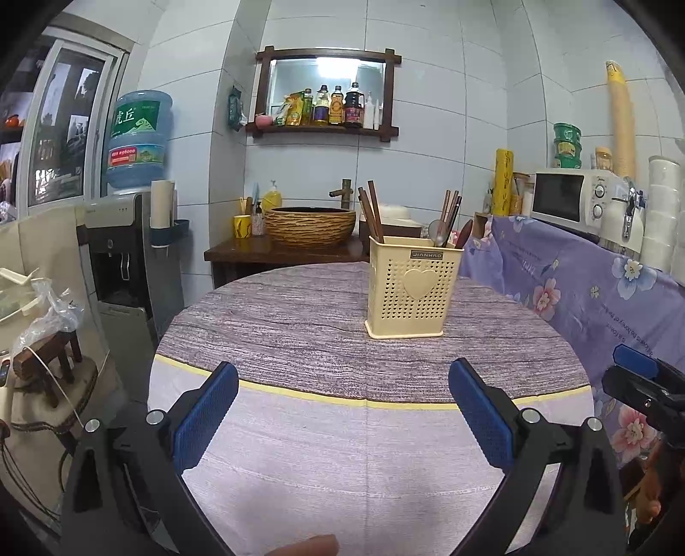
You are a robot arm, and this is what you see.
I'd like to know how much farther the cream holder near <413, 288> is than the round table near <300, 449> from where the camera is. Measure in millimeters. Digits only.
177
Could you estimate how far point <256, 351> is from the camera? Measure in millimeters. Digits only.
357
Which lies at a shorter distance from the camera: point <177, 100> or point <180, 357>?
point <180, 357>
